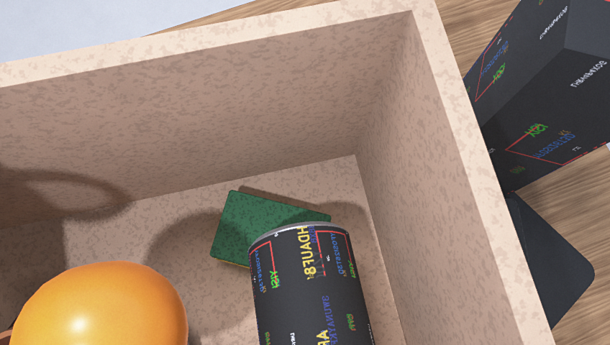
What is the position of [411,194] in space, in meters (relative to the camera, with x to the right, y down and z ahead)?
(0.064, 0.013, 0.280)

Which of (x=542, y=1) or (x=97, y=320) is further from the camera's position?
(x=542, y=1)

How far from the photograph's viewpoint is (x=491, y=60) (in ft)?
1.091

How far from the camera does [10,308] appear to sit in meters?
0.384

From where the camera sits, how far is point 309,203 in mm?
413

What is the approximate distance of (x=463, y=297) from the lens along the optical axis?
0.231 metres

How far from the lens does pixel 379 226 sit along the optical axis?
1.274 feet

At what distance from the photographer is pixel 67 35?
45.59 inches

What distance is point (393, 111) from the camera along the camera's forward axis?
0.919 feet

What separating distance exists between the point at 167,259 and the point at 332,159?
0.169 meters

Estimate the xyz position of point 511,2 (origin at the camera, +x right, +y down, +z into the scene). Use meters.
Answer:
(0.212, -0.175, 0.479)

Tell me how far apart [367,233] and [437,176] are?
184mm

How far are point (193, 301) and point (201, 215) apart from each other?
2.87 inches

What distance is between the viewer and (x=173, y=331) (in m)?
0.221

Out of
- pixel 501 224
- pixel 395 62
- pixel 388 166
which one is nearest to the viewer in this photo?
pixel 501 224

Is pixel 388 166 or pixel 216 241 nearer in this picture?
pixel 388 166

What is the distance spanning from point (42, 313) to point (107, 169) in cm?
14.0

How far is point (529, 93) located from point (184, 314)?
0.727ft

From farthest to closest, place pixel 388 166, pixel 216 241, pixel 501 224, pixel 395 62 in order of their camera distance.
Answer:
pixel 216 241 > pixel 388 166 > pixel 395 62 > pixel 501 224

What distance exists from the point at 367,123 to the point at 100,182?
8.06 inches

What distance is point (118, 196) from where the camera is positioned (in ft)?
1.272

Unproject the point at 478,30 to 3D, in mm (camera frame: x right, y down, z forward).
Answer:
(175, -143, 469)
